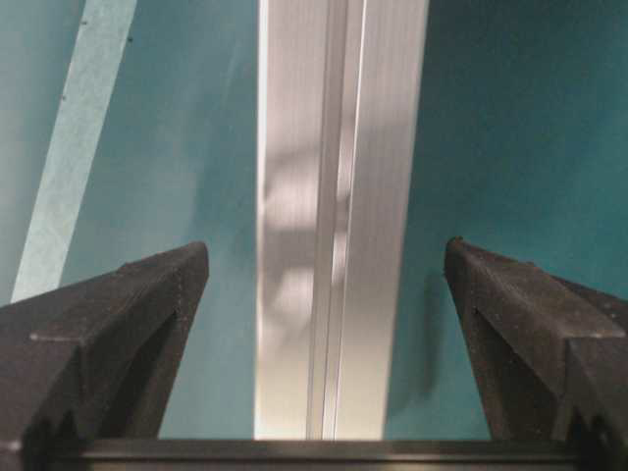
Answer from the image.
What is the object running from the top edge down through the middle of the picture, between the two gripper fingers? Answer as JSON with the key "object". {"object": "silver metal bar with a lengthwise groove"}
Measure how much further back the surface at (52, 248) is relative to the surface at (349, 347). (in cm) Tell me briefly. Roughly 4.5 cm farther from the camera.
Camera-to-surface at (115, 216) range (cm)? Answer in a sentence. The camera is 17.9 cm from the surface at (115, 216).
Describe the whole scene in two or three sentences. A dark gripper with two open fingers reaches in from the bottom of the view over a teal surface. A long, shiny metal bar with a groove along its length lies between the fingers. A pale, speckled strip runs diagonally along the surface on the left.
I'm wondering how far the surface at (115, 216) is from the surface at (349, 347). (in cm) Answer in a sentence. My estimate is 8.2 cm.
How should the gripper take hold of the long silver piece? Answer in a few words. Close the fingers on its long sides.
